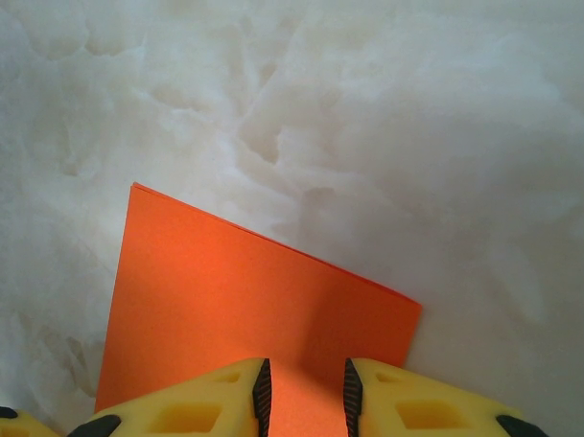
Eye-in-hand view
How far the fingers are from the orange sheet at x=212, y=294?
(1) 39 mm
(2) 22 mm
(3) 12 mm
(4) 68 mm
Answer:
1
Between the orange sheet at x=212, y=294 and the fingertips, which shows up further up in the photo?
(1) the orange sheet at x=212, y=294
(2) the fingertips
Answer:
1
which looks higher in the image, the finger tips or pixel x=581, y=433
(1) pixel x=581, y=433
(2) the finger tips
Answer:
2
